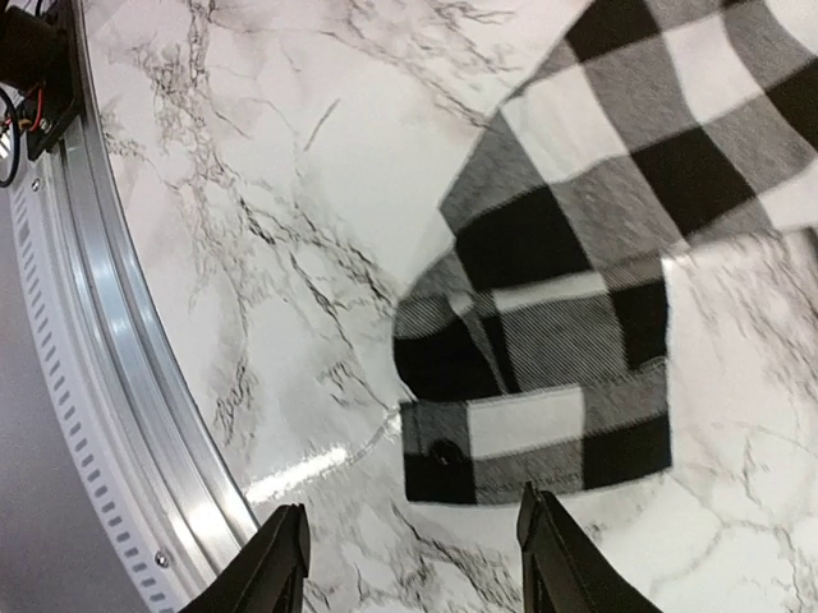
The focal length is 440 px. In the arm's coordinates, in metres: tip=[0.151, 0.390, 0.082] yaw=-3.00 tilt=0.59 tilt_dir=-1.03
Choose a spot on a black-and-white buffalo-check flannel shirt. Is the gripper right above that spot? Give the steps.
Black-and-white buffalo-check flannel shirt: pixel (660, 134)
Where the gripper would land: (445, 458)
Error right in the image ≈ 0.085 m
Error up in the image ≈ 0.116 m
Image right, in the arm's axes = (cos(yaw), sin(yaw)) = (cos(-3.00), sin(-3.00)) = (-0.990, -0.141)
Image up, in the arm's axes = (-sin(yaw), cos(yaw)) = (0.141, -0.990)
Move = error right × image right + error up × image up = 0.085 × (-0.990, -0.141) + 0.116 × (0.141, -0.990) = (-0.068, -0.127) m
New position = tip + move = (0.151, 0.390) + (-0.068, -0.127) = (0.083, 0.263) m
Length of the move = √((-0.068)² + (-0.127)²) = 0.144 m
Lined up (within 0.02 m)? 0.144 ≥ 0.02, so no
